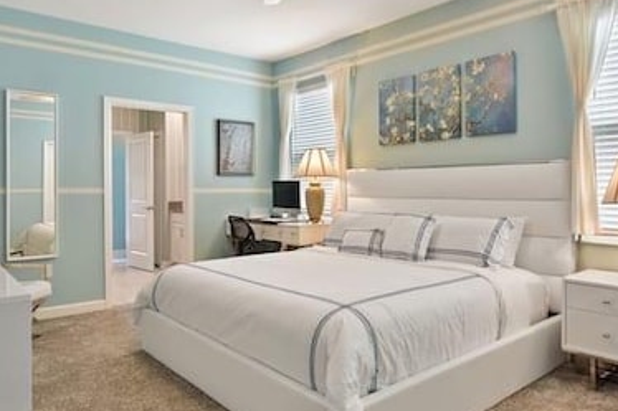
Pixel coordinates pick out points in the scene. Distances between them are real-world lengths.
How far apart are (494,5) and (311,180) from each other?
250 cm

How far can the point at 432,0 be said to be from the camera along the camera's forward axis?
396 cm

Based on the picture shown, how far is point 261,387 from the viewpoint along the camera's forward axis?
219cm

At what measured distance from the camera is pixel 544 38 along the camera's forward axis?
3.38m

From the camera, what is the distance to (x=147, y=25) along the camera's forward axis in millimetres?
4507

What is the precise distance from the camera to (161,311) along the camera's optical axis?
10.2ft

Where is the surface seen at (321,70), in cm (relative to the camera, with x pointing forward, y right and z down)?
(522, 14, -151)

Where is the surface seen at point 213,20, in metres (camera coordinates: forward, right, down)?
(4.38, -0.89, -1.74)

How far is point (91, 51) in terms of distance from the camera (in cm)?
447

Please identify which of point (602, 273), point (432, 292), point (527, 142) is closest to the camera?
point (432, 292)

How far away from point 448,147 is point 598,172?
1171mm

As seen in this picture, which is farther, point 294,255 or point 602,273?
point 294,255

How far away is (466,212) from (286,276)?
5.46 feet

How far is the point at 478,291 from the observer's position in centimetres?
262

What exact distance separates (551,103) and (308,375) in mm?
2631

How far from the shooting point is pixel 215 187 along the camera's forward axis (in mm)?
5520

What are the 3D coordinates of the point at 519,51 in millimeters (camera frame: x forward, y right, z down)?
(3512, 1572, -1151)

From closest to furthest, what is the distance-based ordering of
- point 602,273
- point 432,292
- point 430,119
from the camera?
point 432,292, point 602,273, point 430,119

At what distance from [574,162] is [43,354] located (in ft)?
12.7

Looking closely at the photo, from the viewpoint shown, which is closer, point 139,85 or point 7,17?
point 7,17

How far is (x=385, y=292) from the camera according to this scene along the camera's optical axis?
234 centimetres

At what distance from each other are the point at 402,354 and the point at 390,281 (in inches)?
22.6

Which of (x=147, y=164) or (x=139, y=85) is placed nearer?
(x=139, y=85)
